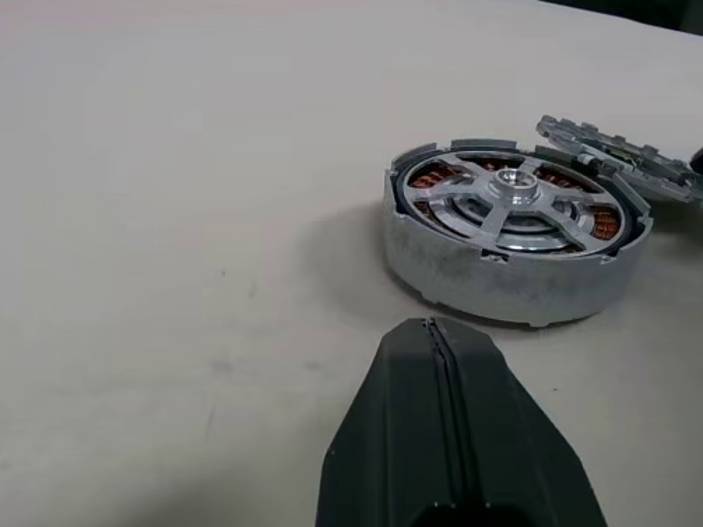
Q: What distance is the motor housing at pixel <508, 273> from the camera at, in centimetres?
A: 15.8 cm from the camera.
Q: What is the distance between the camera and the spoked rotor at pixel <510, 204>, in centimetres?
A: 18.3 cm.
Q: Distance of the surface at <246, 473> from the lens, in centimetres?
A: It's roughly 12.2 cm from the lens.
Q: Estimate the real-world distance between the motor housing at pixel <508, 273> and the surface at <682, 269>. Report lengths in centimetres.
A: Somewhere around 9.1 cm.
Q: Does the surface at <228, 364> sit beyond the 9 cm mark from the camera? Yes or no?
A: yes
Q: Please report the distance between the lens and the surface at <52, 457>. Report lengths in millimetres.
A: 125 mm, roughly.
